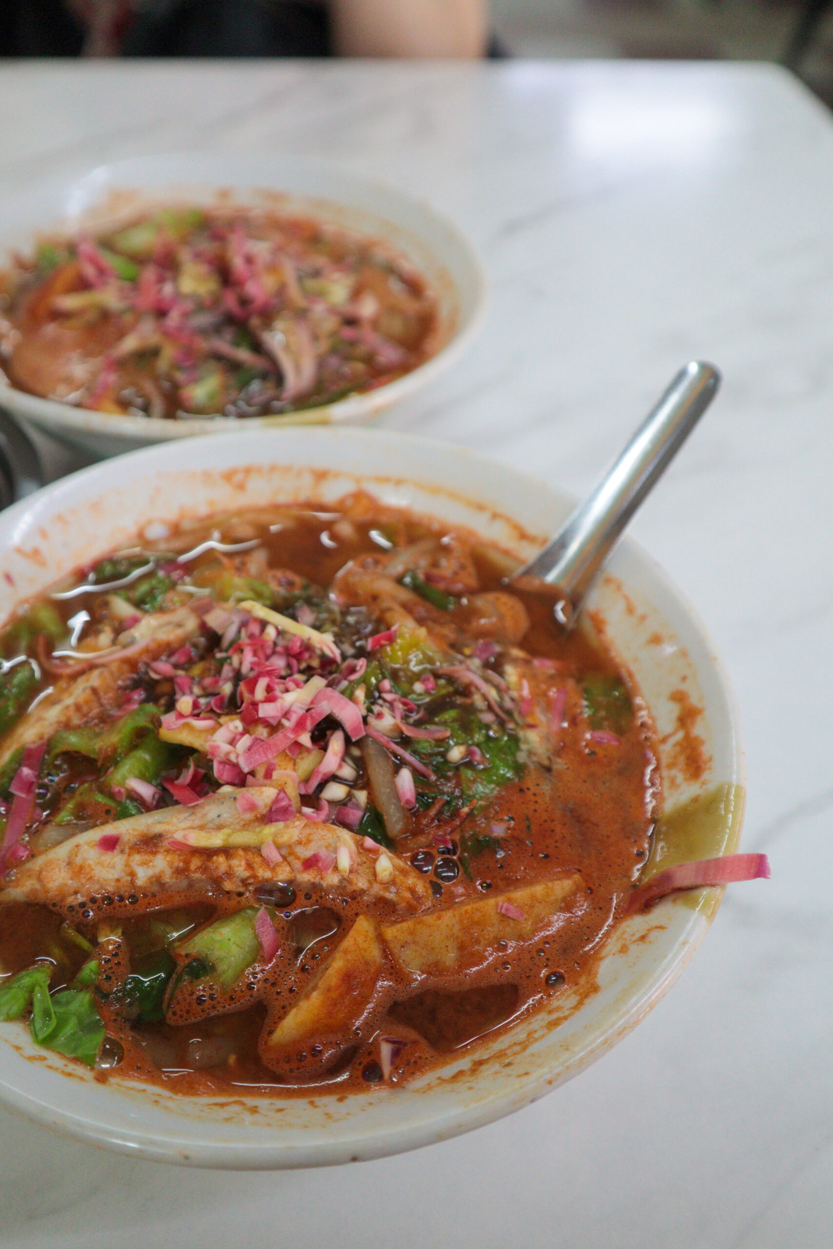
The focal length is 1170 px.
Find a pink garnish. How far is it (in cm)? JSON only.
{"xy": [700, 877], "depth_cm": 24.4}
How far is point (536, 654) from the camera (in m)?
0.322
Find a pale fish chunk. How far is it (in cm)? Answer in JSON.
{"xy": [482, 927], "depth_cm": 26.1}
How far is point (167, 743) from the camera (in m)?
0.291
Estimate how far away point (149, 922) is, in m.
0.266
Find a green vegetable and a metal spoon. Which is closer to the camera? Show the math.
Green vegetable: at (225, 946), depth ≈ 25.7 cm
Metal spoon: at (619, 492), depth ≈ 32.2 cm
Compare the depths: 25.7 < 32.2
Answer: green vegetable
